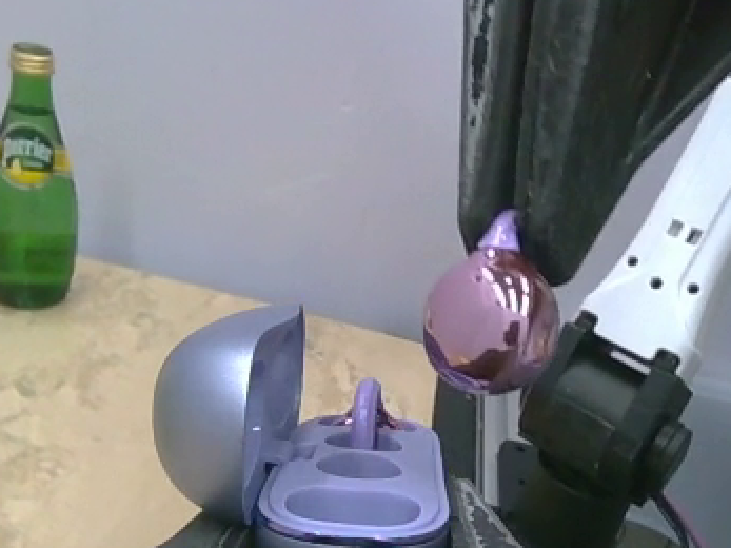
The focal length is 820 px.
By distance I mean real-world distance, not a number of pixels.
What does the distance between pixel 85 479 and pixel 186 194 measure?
13.19 inches

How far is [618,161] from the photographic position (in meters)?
0.122

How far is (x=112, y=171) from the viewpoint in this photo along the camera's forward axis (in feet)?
2.479

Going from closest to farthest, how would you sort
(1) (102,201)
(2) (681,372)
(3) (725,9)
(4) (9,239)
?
(3) (725,9)
(2) (681,372)
(4) (9,239)
(1) (102,201)

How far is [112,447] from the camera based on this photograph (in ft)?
1.666

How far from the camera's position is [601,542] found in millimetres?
456

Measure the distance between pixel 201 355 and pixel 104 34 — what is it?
2.169 feet

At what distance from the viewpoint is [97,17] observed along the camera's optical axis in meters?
0.706

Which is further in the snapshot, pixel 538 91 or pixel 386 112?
pixel 386 112

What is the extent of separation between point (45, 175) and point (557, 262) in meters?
0.554

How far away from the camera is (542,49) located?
4.23 inches

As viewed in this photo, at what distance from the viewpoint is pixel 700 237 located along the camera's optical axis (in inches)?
16.33

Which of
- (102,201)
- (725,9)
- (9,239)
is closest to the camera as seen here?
(725,9)

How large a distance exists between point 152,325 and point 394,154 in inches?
9.67

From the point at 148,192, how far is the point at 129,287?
0.331ft

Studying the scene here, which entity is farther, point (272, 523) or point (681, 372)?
point (681, 372)

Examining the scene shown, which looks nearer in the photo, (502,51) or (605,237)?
(502,51)

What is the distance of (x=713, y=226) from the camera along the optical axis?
1.356 feet

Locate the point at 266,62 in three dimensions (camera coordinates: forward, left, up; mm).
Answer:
(699, 80, 171)

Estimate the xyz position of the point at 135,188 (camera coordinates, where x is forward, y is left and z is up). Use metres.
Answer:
(0.757, 0.205, 0.075)

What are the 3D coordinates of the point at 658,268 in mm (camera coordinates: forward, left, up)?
(421, -152, 3)

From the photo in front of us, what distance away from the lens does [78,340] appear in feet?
2.001

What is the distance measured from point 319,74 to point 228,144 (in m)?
0.101
